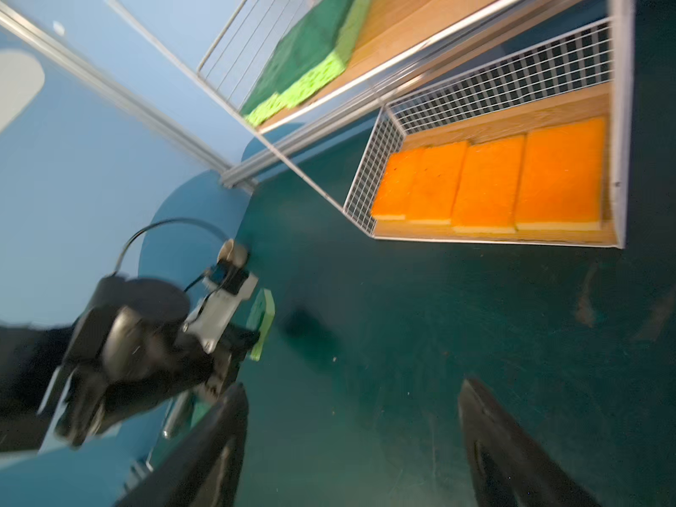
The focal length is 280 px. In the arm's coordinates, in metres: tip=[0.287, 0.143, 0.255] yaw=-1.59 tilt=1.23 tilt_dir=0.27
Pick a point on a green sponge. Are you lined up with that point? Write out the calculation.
Green sponge: at (309, 58)
Where the gripper would land, going straight down: (524, 449)
Offset right in the picture ≈ -0.018 m
Offset up in the picture ≈ 0.224 m
Picture right, in the arm's axes = (cos(yaw), sin(yaw)) = (cos(-1.59), sin(-1.59)) = (-0.019, -1.000)
Picture up, in the arm's axes = (-sin(yaw), cos(yaw)) = (1.000, -0.019)
Move = offset right × picture right + offset up × picture up = -0.018 × (-0.019, -1.000) + 0.224 × (1.000, -0.019) = (0.224, 0.014) m
New position = tip + move = (0.287, 0.143) + (0.224, 0.014) = (0.511, 0.157) m
Distance to move = √(0.224² + 0.014²) = 0.224 m
Lined up (within 0.02 m)? 0.224 ≥ 0.02, so no
